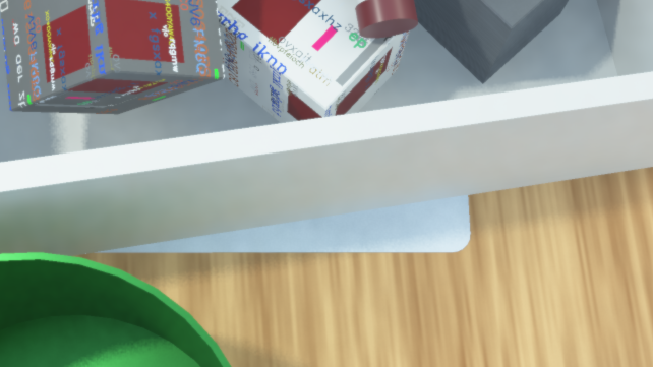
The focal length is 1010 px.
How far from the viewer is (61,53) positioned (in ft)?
1.537

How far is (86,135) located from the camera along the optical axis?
0.567 meters

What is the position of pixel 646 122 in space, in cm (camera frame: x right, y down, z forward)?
(16.0, -3.1, 50.2)

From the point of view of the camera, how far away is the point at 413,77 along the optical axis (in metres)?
0.591

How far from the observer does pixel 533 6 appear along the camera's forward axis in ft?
1.730

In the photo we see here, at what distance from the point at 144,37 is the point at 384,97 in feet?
0.576

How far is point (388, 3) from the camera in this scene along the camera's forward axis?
1.620ft

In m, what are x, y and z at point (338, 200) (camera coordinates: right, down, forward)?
(0.006, 0.009, 0.538)

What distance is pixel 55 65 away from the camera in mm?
473

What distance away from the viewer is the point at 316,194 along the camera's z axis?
1.707 feet

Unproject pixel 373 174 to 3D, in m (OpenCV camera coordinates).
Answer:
(0.024, -0.005, 0.504)

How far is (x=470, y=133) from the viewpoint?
47.0cm

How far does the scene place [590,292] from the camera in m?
0.561
